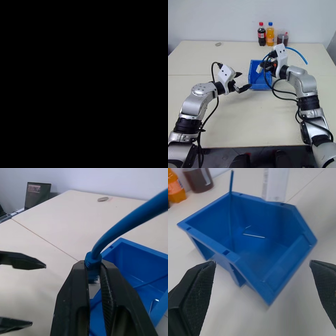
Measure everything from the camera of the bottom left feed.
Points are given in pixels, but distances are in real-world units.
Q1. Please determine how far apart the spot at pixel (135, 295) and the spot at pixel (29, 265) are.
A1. 6.3 inches

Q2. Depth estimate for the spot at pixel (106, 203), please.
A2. 24.0 inches

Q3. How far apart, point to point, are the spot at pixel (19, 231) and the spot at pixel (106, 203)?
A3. 15.5 inches

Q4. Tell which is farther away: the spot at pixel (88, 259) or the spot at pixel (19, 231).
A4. The spot at pixel (19, 231)

